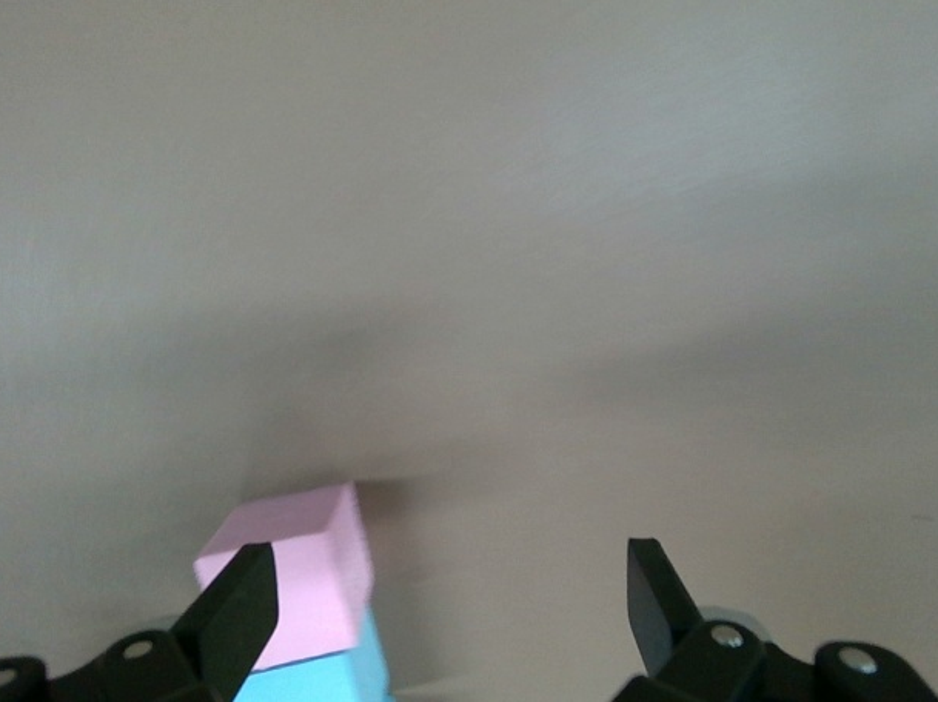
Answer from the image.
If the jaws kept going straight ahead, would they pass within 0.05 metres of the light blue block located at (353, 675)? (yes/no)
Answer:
no
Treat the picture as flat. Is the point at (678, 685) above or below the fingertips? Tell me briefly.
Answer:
In the picture, the point at (678, 685) is below the fingertips.
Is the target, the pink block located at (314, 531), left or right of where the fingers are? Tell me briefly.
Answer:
Easy: left.
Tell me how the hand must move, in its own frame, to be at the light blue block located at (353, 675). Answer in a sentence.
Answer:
The gripper should go 0.054 metres to the left, 0.116 metres down and 0.107 metres forward.
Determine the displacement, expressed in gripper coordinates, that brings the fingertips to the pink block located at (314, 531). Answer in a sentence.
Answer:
It's 0.068 metres to the left, 0.041 metres down and 0.100 metres forward in the gripper's frame.
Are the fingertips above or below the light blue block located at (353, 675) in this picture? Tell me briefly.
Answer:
The fingertips appear above the light blue block located at (353, 675) in the picture.
